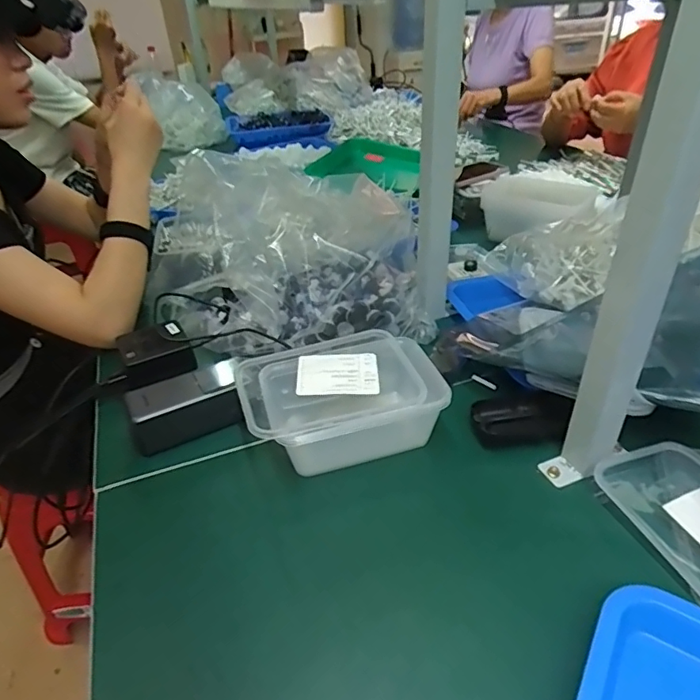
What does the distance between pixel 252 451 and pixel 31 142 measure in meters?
1.58

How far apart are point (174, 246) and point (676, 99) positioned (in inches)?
26.88

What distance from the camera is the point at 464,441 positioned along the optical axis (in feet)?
1.66

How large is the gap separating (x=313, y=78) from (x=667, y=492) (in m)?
1.87

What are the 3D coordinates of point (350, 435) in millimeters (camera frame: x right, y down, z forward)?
(0, 78, 465)

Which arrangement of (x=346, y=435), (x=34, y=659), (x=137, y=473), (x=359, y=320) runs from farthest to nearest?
(x=34, y=659) > (x=359, y=320) > (x=137, y=473) > (x=346, y=435)

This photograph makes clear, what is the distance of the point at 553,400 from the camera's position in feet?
1.76

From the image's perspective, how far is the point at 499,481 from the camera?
47.5 cm

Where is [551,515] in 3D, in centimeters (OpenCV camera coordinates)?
(17.6, 14.4, 44.8)

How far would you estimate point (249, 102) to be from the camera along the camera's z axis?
6.115ft

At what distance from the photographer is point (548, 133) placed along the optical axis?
1382 mm

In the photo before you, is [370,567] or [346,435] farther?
[346,435]

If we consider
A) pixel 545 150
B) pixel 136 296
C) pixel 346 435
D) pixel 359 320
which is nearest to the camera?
pixel 346 435

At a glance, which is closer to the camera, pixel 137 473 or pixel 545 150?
pixel 137 473

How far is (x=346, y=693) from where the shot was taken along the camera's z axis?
1.120 ft

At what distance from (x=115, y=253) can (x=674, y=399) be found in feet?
2.04

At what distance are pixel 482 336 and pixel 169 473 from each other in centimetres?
37.7

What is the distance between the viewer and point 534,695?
335mm

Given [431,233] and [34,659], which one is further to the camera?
[34,659]

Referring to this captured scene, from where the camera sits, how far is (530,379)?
52.7cm

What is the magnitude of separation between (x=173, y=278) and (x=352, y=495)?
0.40 metres

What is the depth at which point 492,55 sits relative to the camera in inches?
72.65

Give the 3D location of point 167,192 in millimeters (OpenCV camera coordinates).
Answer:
(-379, -327, 1066)
